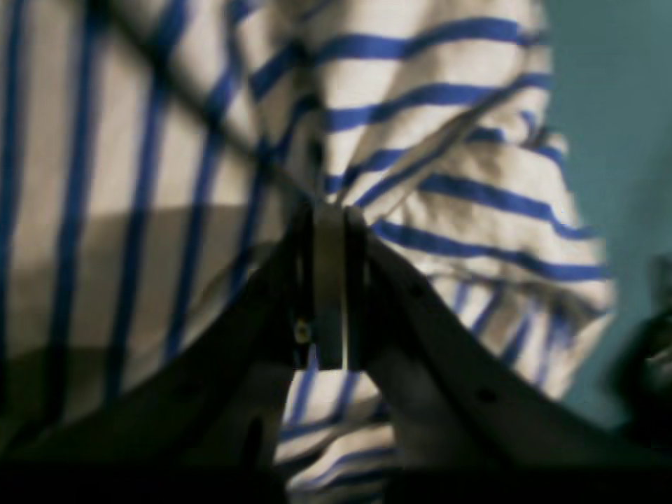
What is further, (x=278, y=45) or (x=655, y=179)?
(x=655, y=179)

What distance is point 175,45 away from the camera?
0.361 ft

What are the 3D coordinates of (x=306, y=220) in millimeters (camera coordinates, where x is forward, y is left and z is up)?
(101, 8, 8)

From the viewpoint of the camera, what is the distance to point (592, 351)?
0.191 m

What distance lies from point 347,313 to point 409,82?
0.239 ft

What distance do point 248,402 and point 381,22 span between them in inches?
4.47

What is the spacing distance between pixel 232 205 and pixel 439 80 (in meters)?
0.077

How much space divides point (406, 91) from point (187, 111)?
0.220 ft

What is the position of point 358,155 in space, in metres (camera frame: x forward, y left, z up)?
(0.118, -0.007, 0.030)

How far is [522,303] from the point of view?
6.00 inches

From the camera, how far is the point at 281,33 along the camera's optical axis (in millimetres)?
117

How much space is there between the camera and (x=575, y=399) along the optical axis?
0.655 ft

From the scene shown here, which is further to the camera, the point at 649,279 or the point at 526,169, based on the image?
the point at 649,279

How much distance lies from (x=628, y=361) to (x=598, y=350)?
2.5 centimetres

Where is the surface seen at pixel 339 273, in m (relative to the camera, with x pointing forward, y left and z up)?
(0.094, -0.001, -0.005)

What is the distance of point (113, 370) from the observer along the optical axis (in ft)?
0.436

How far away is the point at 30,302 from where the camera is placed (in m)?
0.121

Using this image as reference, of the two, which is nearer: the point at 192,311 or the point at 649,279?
the point at 192,311

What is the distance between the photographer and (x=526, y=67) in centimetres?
13.6

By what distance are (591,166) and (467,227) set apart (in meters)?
0.074

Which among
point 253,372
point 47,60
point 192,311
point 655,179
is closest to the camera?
point 253,372

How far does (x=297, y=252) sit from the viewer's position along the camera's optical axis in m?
0.094

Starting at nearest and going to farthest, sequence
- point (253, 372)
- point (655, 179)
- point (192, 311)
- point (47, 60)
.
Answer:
point (253, 372) → point (47, 60) → point (192, 311) → point (655, 179)
